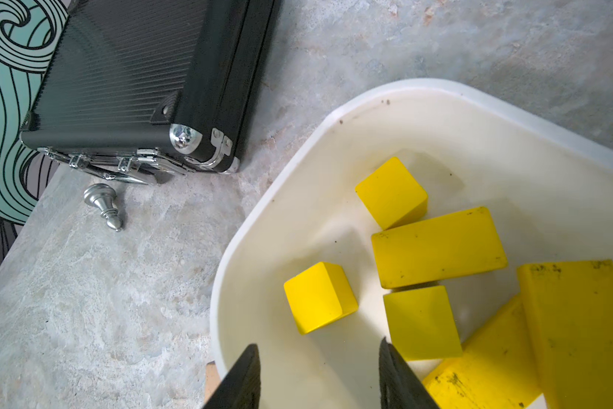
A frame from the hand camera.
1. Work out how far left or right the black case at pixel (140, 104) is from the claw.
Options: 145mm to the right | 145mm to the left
145mm to the left
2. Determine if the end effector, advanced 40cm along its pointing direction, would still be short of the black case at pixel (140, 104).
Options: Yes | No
No
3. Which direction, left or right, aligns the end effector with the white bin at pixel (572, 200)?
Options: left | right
right
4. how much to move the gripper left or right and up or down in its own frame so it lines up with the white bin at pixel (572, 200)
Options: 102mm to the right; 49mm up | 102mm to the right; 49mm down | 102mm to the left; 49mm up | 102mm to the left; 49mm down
102mm to the right; 49mm up
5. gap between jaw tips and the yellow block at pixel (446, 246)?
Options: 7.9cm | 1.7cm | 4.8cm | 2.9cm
7.9cm
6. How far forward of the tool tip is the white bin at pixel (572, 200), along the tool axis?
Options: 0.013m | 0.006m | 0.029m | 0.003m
0.029m
